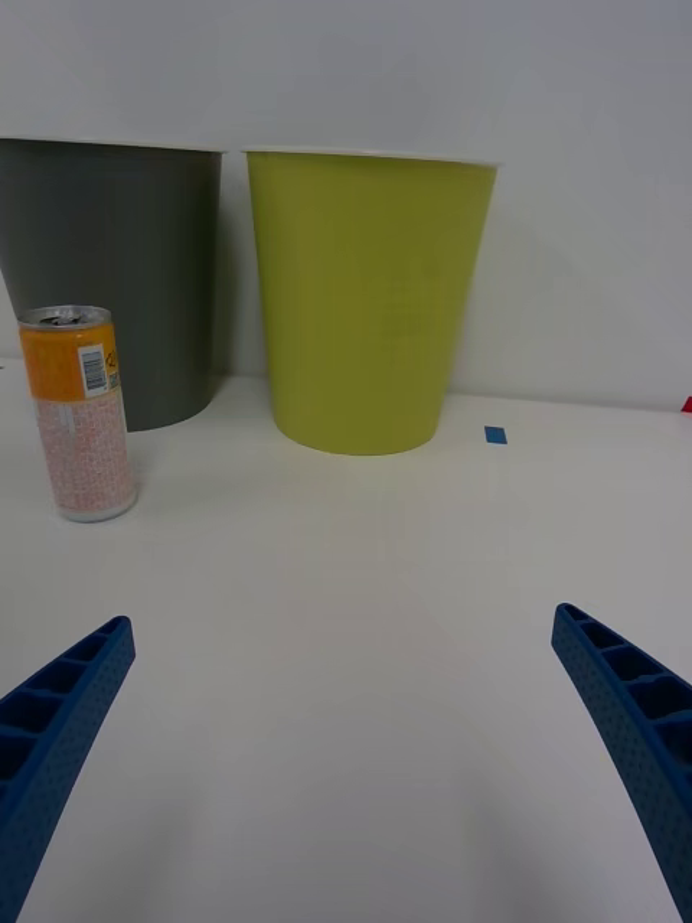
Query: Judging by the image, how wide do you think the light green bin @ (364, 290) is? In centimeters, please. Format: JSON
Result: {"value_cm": 16.2}
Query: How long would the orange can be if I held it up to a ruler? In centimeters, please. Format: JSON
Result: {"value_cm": 13.9}
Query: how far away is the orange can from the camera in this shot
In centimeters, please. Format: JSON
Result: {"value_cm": 33.0}
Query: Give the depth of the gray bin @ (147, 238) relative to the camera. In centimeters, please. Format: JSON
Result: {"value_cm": 43.3}
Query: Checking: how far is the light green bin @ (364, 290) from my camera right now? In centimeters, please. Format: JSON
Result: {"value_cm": 41.3}
